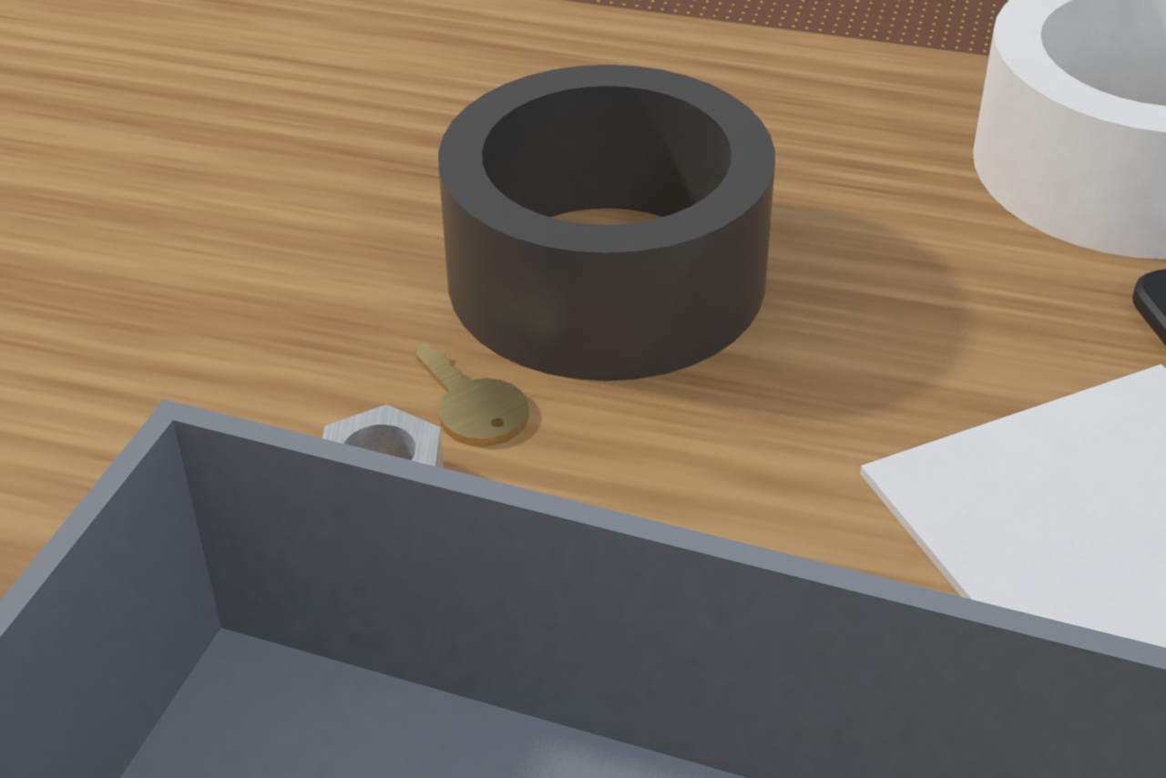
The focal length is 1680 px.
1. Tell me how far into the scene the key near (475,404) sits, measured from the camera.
That's 49.2 cm.
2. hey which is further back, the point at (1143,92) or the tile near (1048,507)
The point at (1143,92), it's more distant.
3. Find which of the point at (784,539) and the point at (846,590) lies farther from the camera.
I think the point at (784,539).
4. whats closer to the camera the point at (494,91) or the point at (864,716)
The point at (864,716).
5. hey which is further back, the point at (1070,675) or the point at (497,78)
The point at (497,78) is the farther one.
